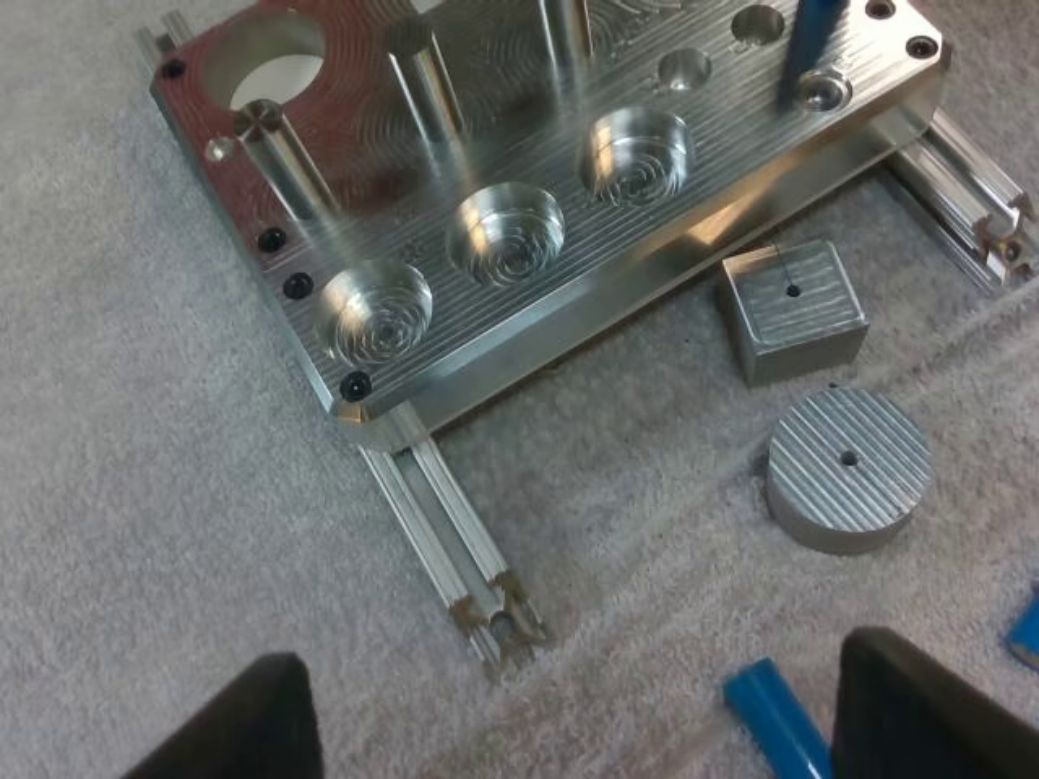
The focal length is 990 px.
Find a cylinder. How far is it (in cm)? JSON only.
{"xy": [271, 145], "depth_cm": 31.7}
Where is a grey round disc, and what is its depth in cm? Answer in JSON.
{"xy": [849, 461], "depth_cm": 31.8}
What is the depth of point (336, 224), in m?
0.347
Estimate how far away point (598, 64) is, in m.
0.357
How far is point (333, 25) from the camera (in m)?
0.383
